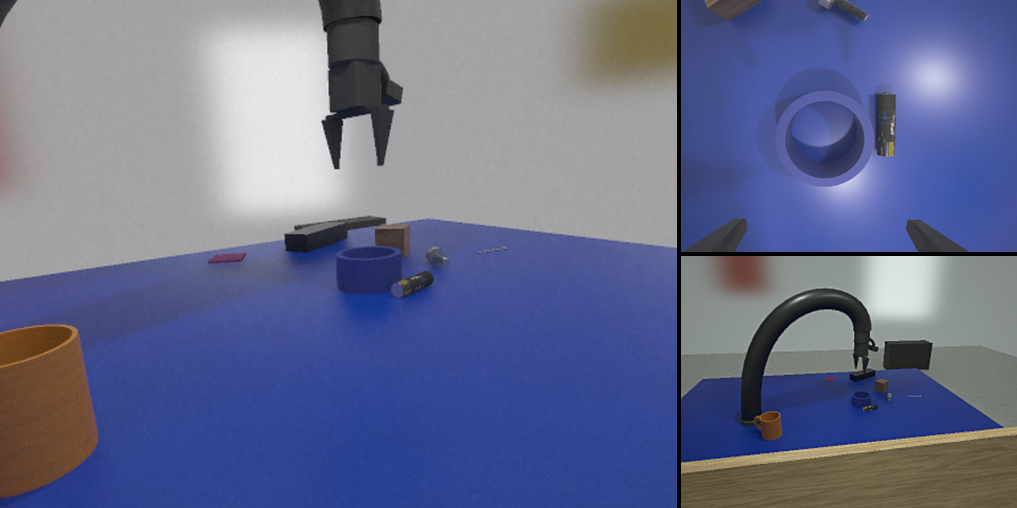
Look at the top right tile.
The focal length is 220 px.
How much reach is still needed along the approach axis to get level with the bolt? Approximately 14.4 centimeters
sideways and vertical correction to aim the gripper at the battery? Right: 6.4 centimeters / up: 3.1 centimeters
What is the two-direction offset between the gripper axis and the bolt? Right: 1.8 centimeters / up: 16.3 centimeters
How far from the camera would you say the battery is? Approximately 23.4 centimeters
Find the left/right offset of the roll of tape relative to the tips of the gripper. Right: 0.2 centimeters
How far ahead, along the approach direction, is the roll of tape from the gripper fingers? Approximately 14.5 centimeters
